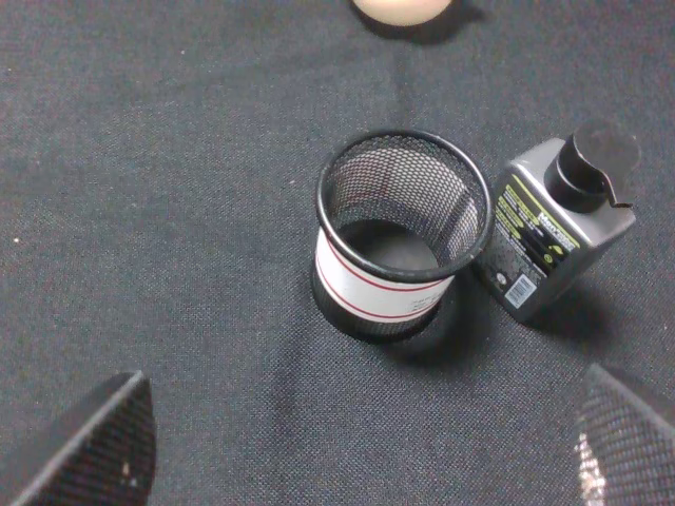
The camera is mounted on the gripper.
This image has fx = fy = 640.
straight-line distance the bottle at (554,215) to the spot at pixel (633,268): 0.135 m
straight-line distance the spot at pixel (25,374) to the spot at pixel (33,380): 0.005 m
straight-line distance the spot at pixel (604,161) to the spot at pixel (292,207): 0.196 m
straight-line distance the spot at pixel (43,285) to the spot at pixel (54,316): 0.022 m
